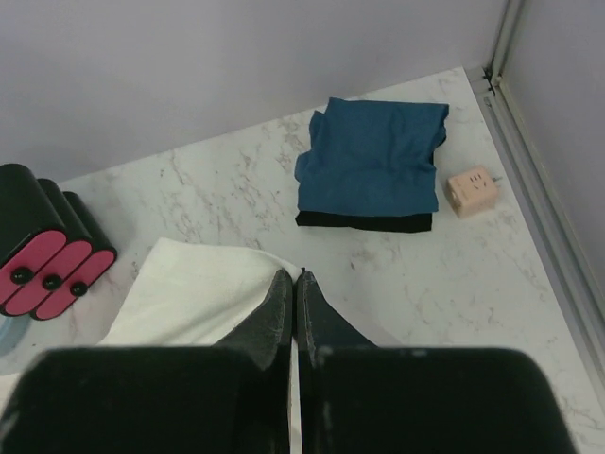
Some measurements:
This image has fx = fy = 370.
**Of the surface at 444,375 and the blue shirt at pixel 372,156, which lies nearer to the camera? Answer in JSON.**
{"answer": "surface at 444,375"}

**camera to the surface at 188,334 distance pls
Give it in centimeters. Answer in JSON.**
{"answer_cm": 17.7}

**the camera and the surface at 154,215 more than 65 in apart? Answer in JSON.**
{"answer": false}

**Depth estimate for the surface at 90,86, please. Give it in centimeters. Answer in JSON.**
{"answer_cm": 63.5}

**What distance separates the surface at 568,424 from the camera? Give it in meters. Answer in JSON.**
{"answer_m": 0.470}

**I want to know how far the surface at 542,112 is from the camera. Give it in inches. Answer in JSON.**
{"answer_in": 23.4}

